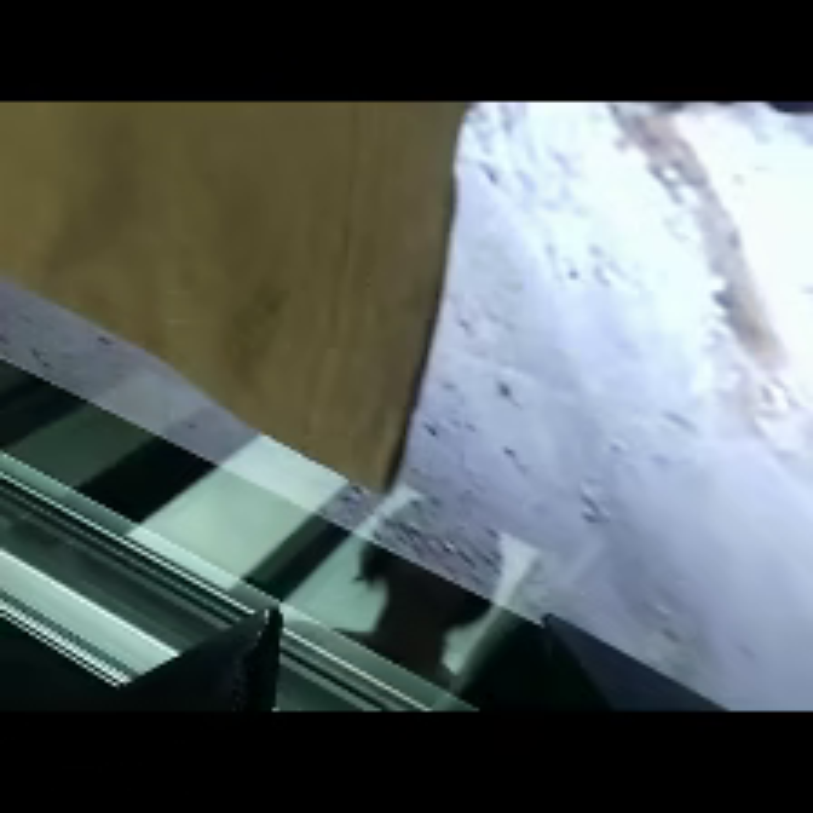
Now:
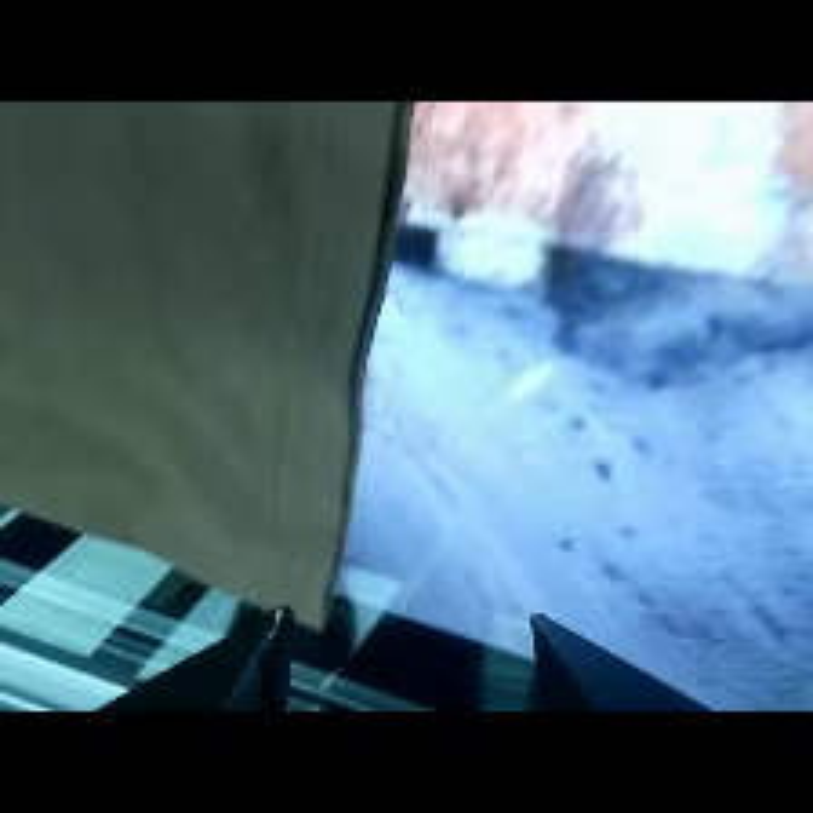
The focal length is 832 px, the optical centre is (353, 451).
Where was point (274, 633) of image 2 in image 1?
on the gripper
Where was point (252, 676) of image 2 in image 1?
on the gripper
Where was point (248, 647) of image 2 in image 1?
on the gripper
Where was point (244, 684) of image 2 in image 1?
on the gripper
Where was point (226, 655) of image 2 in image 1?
on the gripper
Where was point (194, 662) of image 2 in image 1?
on the gripper
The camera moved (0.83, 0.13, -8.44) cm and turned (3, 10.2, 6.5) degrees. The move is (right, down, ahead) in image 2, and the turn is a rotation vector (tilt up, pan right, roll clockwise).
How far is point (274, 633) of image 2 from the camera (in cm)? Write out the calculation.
In image 1: it moves with the camera, so can't triangulate
Estimated depth ≈ 17.9 cm
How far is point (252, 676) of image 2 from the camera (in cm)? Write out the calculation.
In image 1: it moves with the camera, so can't triangulate
Estimated depth ≈ 16.5 cm
